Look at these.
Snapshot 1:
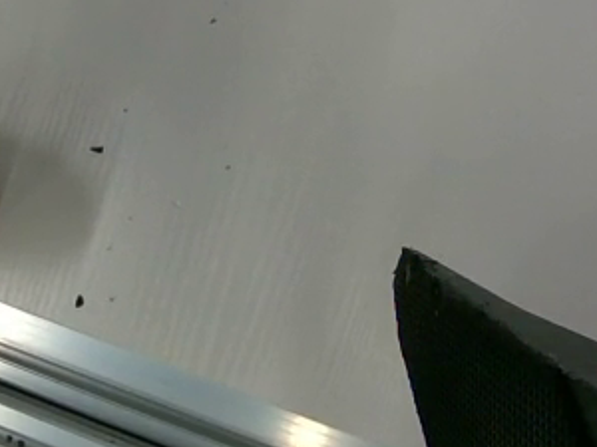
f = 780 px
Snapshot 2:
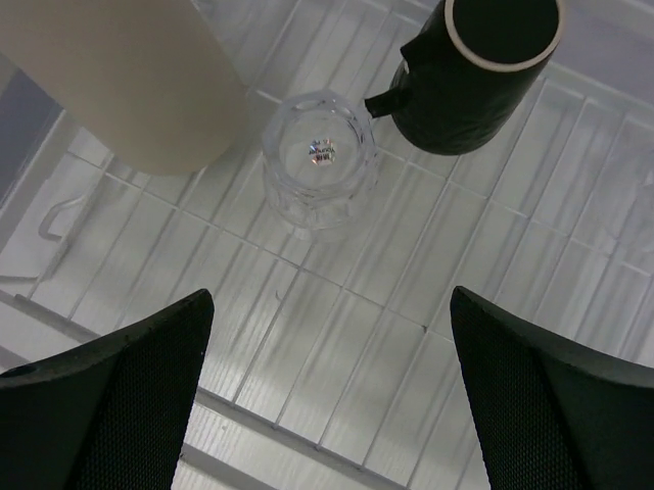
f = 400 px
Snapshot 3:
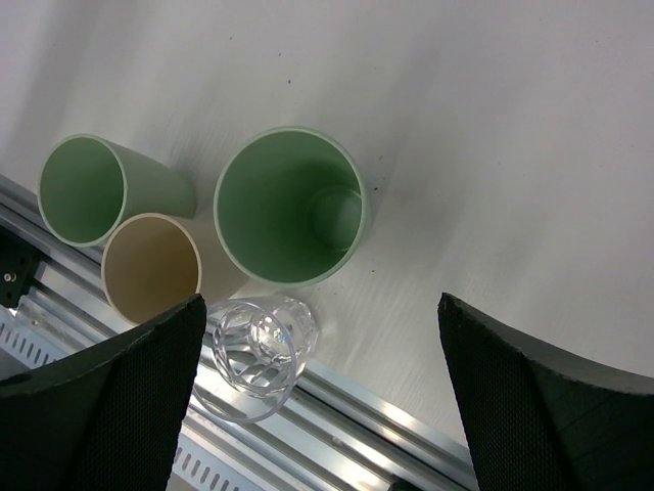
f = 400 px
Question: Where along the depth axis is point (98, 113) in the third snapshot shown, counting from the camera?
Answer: 39.5 centimeters.

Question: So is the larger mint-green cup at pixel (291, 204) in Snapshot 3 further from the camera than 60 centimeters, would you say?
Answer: No.

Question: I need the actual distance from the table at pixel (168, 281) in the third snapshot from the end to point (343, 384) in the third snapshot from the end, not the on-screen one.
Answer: 8.8 centimeters.

